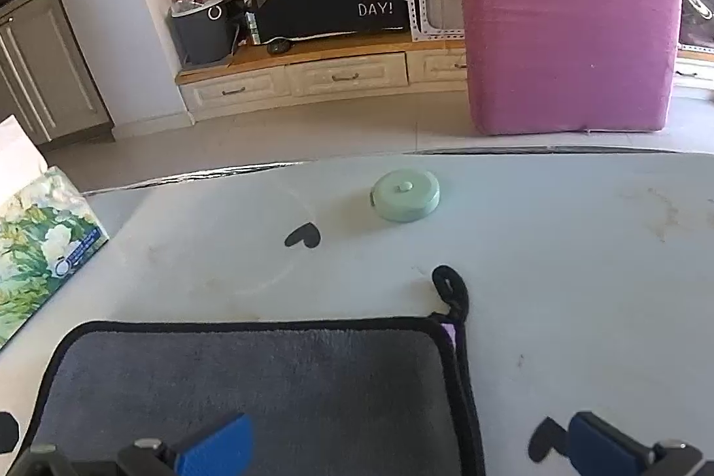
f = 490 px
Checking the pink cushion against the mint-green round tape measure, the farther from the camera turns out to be the pink cushion.
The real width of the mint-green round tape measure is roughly 5 cm.
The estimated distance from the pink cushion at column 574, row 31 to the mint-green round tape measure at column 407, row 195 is 136 cm.
